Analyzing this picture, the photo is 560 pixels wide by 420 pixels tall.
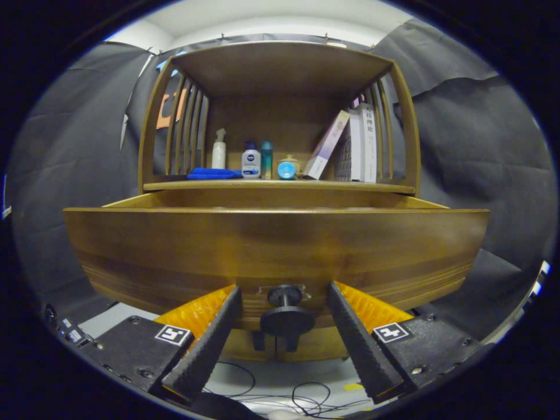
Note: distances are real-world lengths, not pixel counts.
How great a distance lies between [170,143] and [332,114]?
55.7 centimetres

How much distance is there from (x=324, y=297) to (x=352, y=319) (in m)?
0.062

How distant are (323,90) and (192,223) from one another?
2.166 ft

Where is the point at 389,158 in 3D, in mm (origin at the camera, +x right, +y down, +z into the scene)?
(269, -145, 388)

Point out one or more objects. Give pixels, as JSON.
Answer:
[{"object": "knob", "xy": [286, 312]}]

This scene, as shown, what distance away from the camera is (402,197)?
12.26 inches

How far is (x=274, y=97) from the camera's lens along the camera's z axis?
0.576 m

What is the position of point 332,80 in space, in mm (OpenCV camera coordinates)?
(160, -467, 432)

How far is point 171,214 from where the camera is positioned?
0.124 m

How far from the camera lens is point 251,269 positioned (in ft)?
0.447

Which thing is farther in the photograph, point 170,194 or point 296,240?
point 170,194

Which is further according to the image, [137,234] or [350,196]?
[350,196]

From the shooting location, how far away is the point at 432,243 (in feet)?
0.455

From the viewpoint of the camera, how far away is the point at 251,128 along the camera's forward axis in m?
0.602

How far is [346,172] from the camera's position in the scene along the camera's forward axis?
51.3 centimetres

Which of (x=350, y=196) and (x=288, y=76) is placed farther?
(x=288, y=76)

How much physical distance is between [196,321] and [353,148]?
52.8cm

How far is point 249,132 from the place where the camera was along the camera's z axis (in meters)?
0.605
